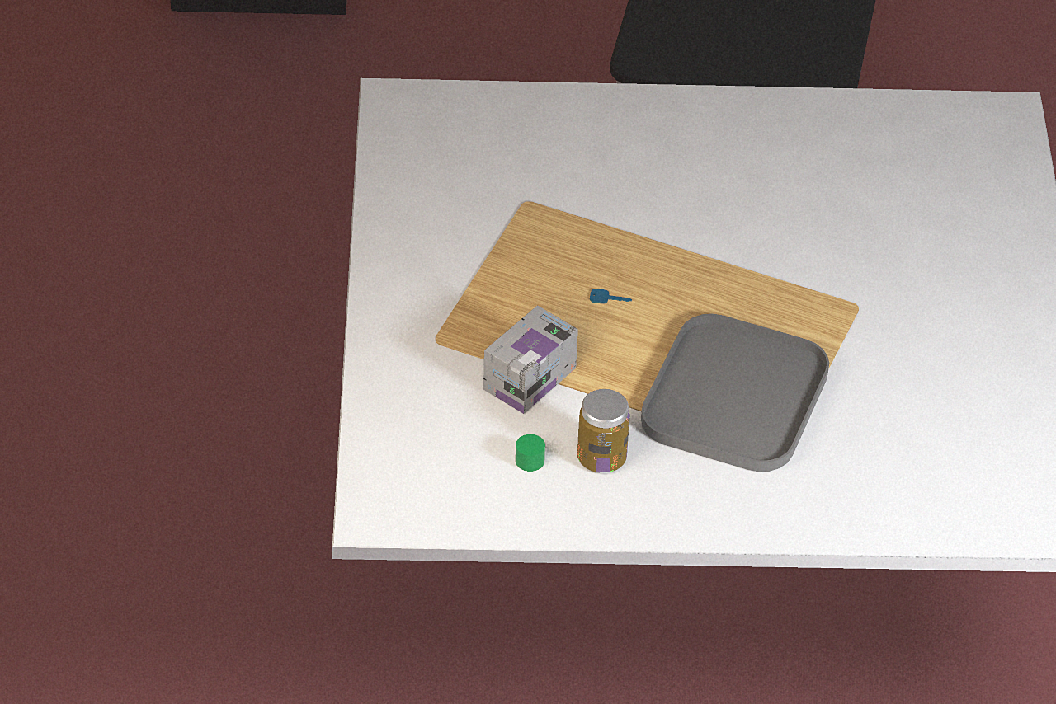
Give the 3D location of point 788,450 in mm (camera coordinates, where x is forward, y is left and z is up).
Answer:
(4176, -352, -133)

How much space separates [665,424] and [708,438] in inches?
2.50

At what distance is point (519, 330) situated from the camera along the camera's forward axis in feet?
13.910

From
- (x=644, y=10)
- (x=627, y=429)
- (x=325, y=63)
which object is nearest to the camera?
(x=627, y=429)

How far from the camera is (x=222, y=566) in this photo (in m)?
5.254

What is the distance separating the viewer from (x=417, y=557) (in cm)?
407.9

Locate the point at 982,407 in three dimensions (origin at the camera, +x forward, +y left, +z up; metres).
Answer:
(4.272, -0.628, -0.077)

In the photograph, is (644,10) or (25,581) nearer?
(25,581)

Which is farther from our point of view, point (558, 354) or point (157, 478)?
point (157, 478)

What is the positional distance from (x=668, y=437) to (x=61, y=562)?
146.7 cm

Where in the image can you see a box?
(530, 359)

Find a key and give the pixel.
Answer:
[605,296]

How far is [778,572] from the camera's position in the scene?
207.80 inches

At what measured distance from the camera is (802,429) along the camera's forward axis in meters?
4.213

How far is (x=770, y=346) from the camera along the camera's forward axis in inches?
170.75

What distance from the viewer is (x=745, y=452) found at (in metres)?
4.193

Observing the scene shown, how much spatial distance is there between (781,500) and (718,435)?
13.8 centimetres

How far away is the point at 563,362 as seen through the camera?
4260mm

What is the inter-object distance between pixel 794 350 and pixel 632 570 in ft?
3.380
